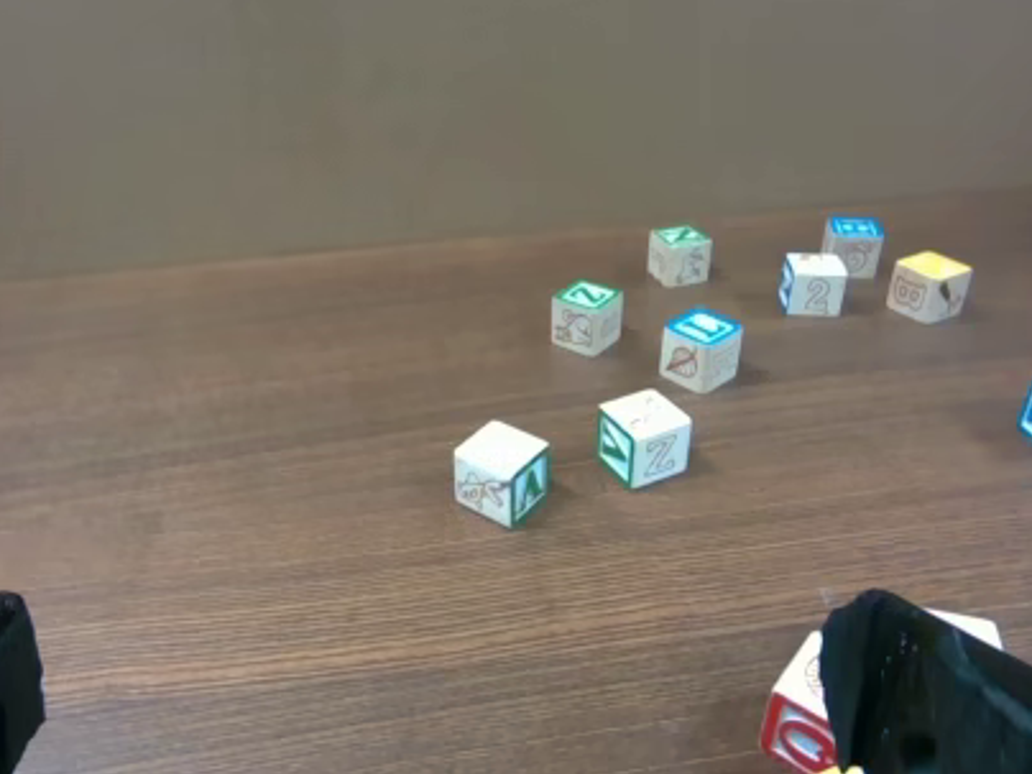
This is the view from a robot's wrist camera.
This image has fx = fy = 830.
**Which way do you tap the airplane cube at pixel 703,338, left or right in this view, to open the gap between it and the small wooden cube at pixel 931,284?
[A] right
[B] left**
B

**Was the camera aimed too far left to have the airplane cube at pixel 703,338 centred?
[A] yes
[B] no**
A

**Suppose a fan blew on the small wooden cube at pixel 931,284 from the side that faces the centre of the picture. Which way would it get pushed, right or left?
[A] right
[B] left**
A

